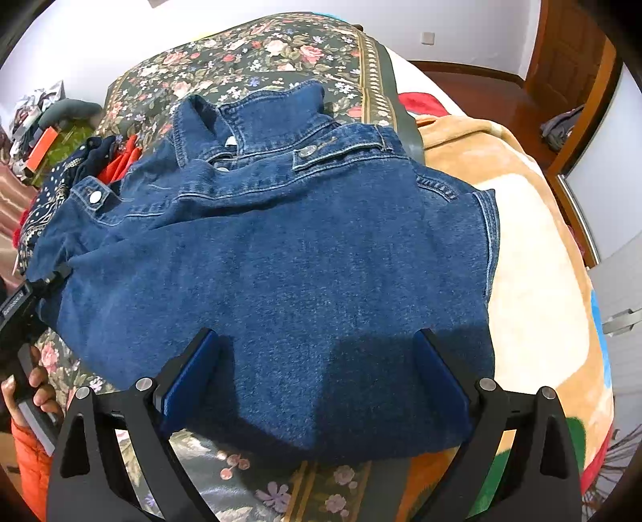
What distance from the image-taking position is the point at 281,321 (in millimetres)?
123

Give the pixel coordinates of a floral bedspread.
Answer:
[257,52]

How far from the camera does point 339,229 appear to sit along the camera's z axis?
0.152 meters

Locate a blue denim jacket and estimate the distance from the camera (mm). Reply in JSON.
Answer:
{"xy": [289, 257], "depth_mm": 143}

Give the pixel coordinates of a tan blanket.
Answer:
[530, 257]

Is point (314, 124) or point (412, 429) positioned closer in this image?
point (412, 429)

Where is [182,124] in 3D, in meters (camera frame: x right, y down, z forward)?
(-0.147, -0.159, 0.213)

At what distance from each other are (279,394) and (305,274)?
0.214ft

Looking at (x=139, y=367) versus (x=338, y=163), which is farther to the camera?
(x=338, y=163)

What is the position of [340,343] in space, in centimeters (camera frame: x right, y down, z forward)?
(1.2, 3.7, 11.5)

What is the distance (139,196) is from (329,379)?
26.5cm

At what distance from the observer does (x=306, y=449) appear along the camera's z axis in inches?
3.55

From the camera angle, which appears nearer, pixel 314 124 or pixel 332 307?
pixel 332 307

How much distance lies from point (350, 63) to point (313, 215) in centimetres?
39.9

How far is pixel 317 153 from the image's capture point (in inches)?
7.16

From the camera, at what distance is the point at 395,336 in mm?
115

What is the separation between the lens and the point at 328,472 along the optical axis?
0.318 ft

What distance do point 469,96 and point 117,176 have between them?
159.4 centimetres

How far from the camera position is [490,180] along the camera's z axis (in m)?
0.175

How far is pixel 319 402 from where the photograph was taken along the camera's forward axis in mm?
101
